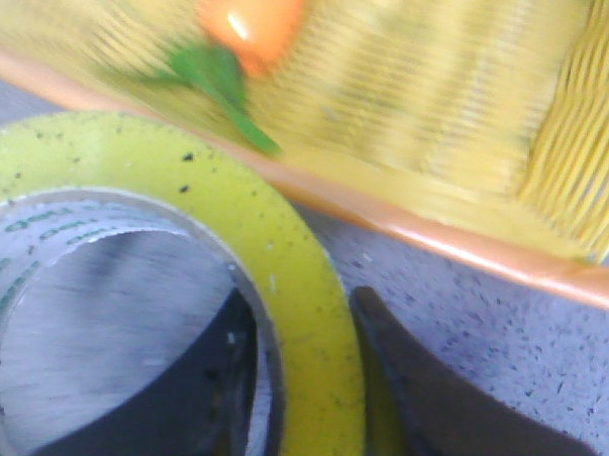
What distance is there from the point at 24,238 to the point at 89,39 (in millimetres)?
157

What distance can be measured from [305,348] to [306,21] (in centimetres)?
17.3

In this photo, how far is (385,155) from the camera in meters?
0.223

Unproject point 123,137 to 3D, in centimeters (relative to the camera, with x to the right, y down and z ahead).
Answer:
(-3.5, -1.8, 9.6)

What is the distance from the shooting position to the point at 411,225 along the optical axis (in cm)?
16.2

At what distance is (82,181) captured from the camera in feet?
0.310

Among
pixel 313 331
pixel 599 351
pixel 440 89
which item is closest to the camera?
pixel 313 331

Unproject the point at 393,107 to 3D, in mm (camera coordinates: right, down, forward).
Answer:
(42, -56, 231)

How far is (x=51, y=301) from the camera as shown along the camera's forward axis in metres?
0.234

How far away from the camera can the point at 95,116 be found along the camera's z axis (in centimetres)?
9.8

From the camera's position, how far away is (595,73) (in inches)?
8.68

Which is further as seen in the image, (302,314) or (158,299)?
(158,299)

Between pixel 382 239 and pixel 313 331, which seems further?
pixel 382 239

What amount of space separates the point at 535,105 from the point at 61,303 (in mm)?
236

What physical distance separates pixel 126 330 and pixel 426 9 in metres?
0.209

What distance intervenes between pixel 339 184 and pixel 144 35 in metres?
0.153

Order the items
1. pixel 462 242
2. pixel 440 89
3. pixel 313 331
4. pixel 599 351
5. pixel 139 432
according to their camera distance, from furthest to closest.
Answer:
pixel 440 89
pixel 599 351
pixel 462 242
pixel 313 331
pixel 139 432

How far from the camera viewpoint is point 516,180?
21.7 cm

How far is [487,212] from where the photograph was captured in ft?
0.668

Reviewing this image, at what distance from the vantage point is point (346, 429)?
2.44 inches

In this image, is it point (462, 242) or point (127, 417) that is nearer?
point (127, 417)

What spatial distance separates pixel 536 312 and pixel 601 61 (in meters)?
0.114

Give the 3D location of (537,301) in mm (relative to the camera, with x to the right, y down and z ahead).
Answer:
(98, 31, 214)
